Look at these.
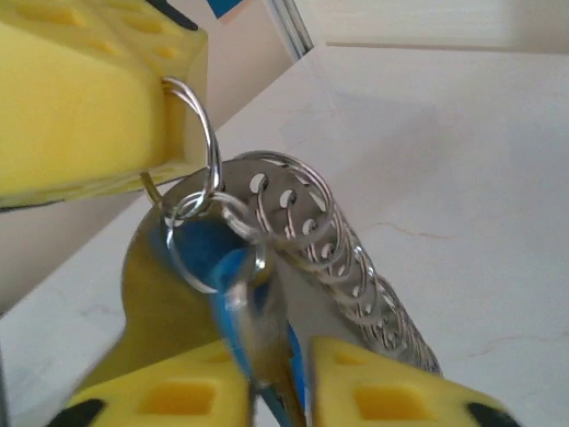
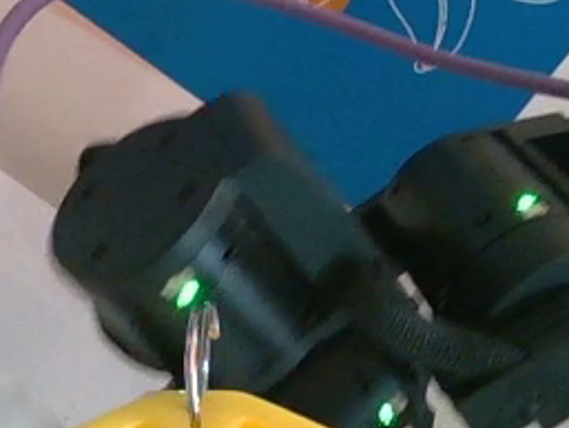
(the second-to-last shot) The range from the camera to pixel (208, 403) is 2.8 inches.
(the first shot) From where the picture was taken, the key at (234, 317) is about 2.7 inches away.
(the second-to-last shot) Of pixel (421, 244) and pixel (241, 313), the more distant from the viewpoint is pixel (421, 244).
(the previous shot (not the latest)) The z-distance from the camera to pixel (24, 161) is 2.9 inches.
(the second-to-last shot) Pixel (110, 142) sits 2.8 inches from the camera.
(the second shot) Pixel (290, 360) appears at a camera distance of 9.4 inches.
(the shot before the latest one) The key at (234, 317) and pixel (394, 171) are 16.8 inches apart.
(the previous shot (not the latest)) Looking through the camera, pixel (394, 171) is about 18.6 inches away.
